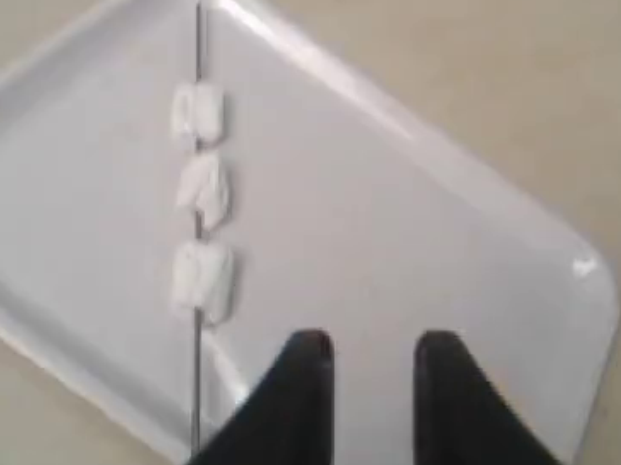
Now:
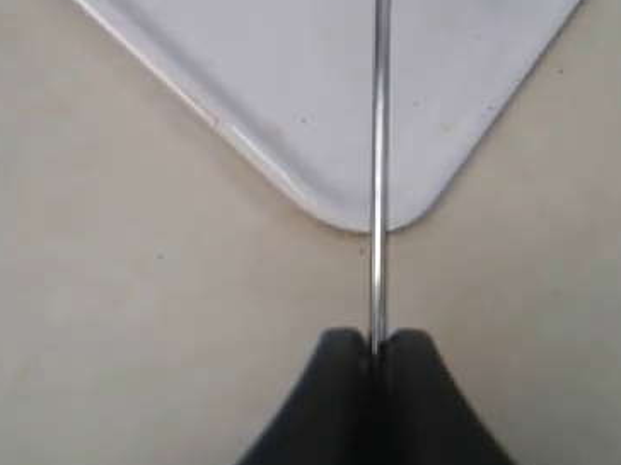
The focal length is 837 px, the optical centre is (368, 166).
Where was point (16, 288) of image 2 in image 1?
out of view
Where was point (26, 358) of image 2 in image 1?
out of view
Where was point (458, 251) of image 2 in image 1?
out of view
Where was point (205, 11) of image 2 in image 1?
hidden
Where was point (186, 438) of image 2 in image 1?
out of view
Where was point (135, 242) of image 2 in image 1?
out of view
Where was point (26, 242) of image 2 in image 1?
out of view
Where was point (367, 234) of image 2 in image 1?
out of view
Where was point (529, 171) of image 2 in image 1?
out of view
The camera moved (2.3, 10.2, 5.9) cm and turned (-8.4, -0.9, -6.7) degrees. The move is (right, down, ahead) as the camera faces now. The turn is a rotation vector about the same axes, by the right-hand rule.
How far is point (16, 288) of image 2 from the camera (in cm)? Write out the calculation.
In image 1: out of view, so can't triangulate
Depth by eye ≈ 19.4 cm
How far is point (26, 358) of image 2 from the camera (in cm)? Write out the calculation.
In image 1: out of view, so can't triangulate
Depth by eye ≈ 19.0 cm
